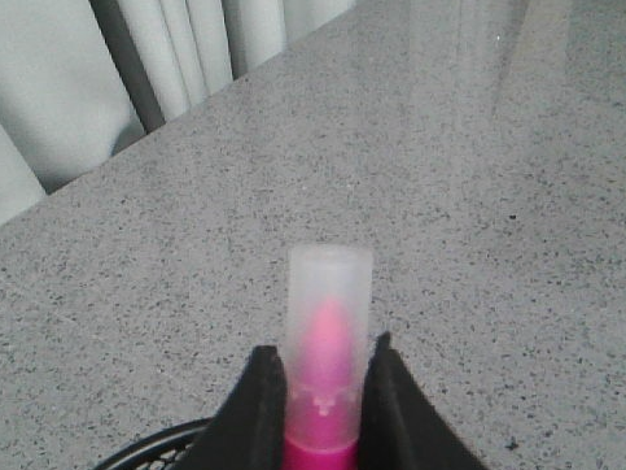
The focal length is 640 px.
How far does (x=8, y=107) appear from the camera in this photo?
372 mm

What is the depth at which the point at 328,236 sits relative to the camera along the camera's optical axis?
1.122 ft

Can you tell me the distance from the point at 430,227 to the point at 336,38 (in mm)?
262

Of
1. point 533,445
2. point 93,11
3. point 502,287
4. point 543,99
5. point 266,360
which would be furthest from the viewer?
point 543,99

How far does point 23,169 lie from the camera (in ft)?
1.162

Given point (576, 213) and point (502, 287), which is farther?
point (576, 213)

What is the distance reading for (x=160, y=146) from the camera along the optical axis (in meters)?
0.423

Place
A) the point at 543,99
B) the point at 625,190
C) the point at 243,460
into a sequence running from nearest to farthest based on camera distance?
the point at 243,460, the point at 625,190, the point at 543,99

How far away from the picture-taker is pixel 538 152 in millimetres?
389

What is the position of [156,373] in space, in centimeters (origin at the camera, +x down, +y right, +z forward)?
(5.9, -6.8, 28.1)

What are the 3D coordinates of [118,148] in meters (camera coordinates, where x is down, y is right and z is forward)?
(-0.060, -0.136, 0.449)

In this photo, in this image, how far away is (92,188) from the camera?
1.276 ft

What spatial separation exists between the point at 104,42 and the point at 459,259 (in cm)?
26.0

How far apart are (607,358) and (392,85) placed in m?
0.267

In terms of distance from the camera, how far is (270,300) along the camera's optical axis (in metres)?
0.309

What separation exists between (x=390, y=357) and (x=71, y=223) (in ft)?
0.970

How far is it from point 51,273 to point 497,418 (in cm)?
22.8

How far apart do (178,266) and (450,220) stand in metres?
0.147

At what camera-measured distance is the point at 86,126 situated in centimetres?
42.2

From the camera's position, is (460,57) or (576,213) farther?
(460,57)

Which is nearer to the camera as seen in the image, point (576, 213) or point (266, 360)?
point (266, 360)

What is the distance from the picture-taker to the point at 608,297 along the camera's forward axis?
0.295 meters

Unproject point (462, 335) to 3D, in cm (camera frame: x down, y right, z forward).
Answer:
(4.5, 6.6, 28.5)
